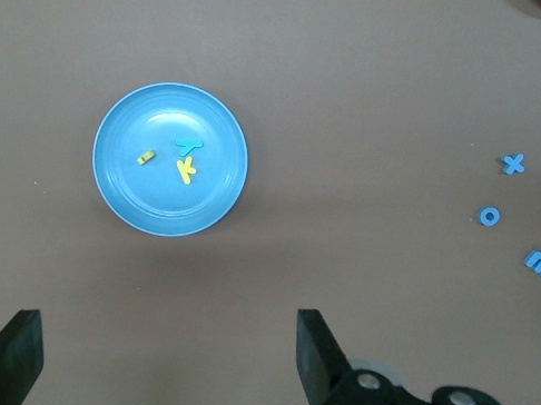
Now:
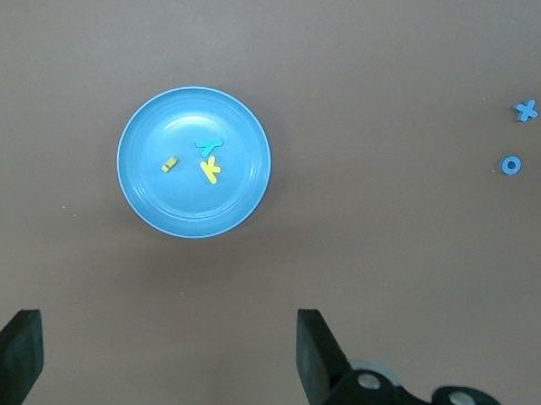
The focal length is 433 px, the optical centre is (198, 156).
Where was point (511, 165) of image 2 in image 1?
[489, 216]
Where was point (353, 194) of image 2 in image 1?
[325, 218]
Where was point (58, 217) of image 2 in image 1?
[28, 191]
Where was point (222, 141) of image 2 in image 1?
[202, 143]
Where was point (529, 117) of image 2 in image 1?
[515, 171]
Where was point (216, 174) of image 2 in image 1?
[191, 175]
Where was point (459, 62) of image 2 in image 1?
[453, 104]
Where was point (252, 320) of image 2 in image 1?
[203, 328]
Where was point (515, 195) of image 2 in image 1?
[489, 247]
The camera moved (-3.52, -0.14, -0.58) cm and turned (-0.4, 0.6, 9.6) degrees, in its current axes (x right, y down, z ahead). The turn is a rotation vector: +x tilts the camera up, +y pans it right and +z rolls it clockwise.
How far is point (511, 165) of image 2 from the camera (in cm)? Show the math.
Match in image 1: (489, 216)
Lens distortion: small
With the camera's turn undone = (489, 216) rotated by (0.4, -0.6, -9.6) degrees = (488, 164)
Parallax in x = 488 - 511 = -23 px
Pixels from centre = 488 - 198 = 290 px
Depth = (focal length * move right - pixels from centre * move ahead) / parallax = (433 * (-3.52) - 290 * (-0.58)) / (-23) = (-1524.16 - (-168.2)) / (-23) = -1355.96 / (-23) = 59.0 cm
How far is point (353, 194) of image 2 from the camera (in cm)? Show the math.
Match in image 1: (325, 218)
Lens distortion: small
With the camera's turn undone = (325, 218) rotated by (0.4, -0.6, -9.6) degrees = (328, 193)
Parallax in x = 328 - 353 = -25 px
Pixels from centre = 328 - 198 = 130 px
Depth = (focal length * move right - pixels from centre * move ahead) / parallax = (433 * (-3.52) - 130 * (-0.58)) / (-25) = (-1524.16 - (-75.4)) / (-25) = -1448.76 / (-25) = 58.0 cm
